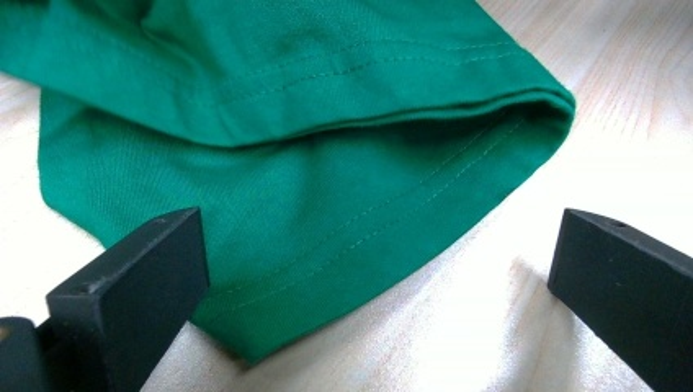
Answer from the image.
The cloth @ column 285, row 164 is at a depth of 10.9 centimetres.
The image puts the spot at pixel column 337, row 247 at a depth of 9.7 centimetres.
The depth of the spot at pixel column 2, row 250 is 10.4 centimetres.
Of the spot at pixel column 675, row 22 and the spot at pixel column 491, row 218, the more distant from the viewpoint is the spot at pixel column 675, row 22.
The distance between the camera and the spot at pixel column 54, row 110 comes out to 12.2 centimetres.
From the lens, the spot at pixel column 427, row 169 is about 10.8 centimetres away.
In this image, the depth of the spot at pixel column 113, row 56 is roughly 10.5 centimetres.
